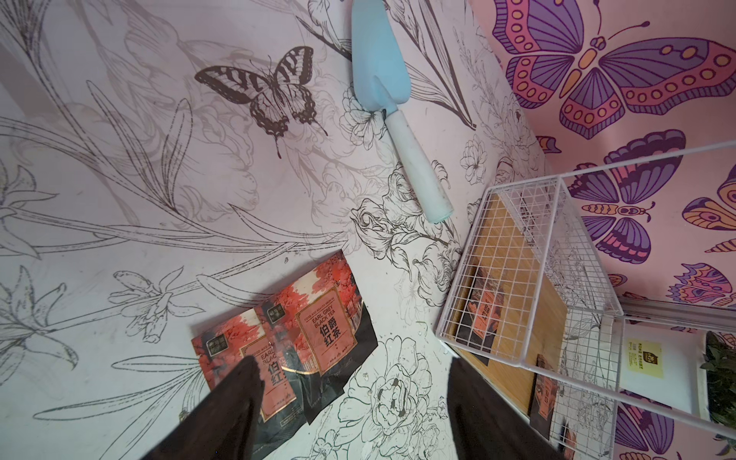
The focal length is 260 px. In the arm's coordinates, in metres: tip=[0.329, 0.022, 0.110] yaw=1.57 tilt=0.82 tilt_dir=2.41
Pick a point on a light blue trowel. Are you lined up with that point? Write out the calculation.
Light blue trowel: pixel (381, 83)
Where the gripper would land if it went straight down: (275, 320)
Gap right in the image ≈ 0.091 m
Gap up in the image ≈ 0.184 m
Image right, in the arm's axes = (cos(yaw), sin(yaw)) = (cos(1.57), sin(1.57)) = (0.001, 1.000)
Image up, in the arm's axes = (-sin(yaw), cos(yaw)) = (-1.000, 0.001)
Move = gap right × image right + gap up × image up = 0.091 × (0.001, 1.000) + 0.184 × (-1.000, 0.001) = (-0.184, 0.091) m
New position = tip + move = (0.329, 0.022) + (-0.184, 0.091) = (0.145, 0.113) m
Distance to move = √((-0.184)² + 0.091²) = 0.205 m
Lined up (within 0.02 m)? 0.205 ≥ 0.02, so no
